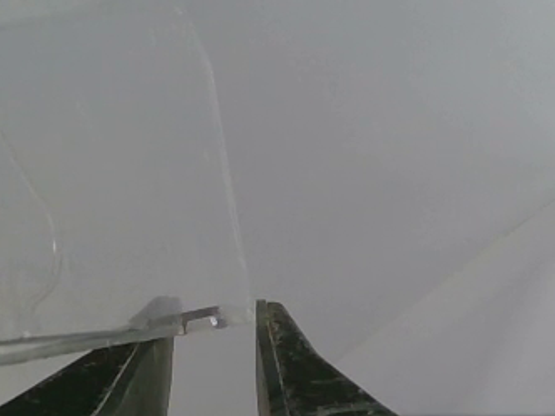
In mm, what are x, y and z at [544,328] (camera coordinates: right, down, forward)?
(395, 179, 988)

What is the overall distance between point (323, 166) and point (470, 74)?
0.698 ft

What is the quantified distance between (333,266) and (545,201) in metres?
0.402

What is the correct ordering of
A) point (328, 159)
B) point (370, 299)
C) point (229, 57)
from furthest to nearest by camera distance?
point (370, 299) → point (328, 159) → point (229, 57)

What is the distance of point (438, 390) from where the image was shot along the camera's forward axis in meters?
0.995

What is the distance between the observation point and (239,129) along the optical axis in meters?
0.696

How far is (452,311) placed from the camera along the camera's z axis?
41.42 inches

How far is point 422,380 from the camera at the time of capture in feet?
3.319

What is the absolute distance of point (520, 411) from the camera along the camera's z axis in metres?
0.935

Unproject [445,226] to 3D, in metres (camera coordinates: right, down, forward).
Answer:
(0.247, 0.028, 0.986)

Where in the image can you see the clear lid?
(32, 134)

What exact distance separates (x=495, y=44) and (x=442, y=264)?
375 mm

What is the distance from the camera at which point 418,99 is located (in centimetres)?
79.9

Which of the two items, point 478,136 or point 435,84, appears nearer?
point 435,84

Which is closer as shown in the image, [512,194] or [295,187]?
[295,187]

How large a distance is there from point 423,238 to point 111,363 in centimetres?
91.1

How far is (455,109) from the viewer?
33.16 inches

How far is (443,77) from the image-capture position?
2.619ft
